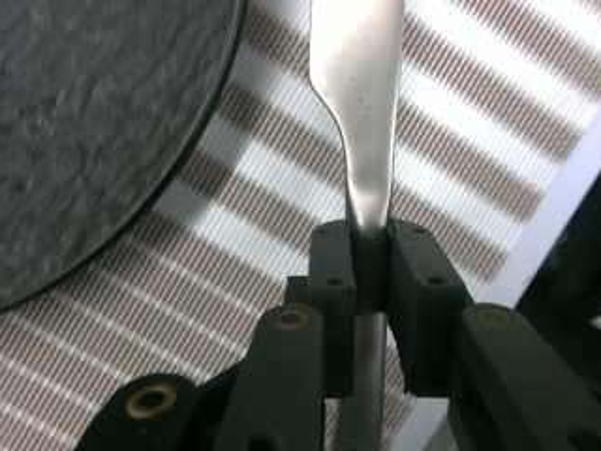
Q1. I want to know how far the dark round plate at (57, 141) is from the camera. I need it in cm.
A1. 12.1

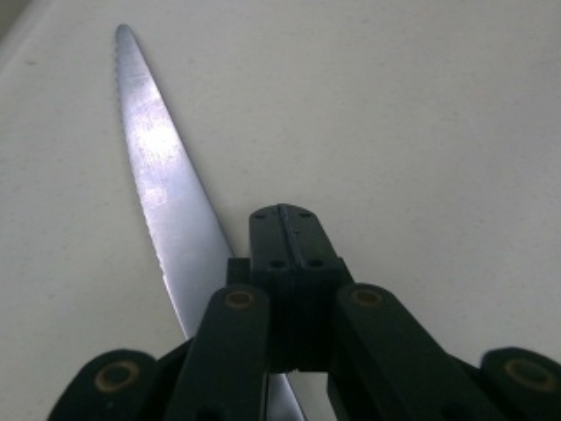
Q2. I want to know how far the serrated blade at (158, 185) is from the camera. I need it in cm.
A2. 9.4

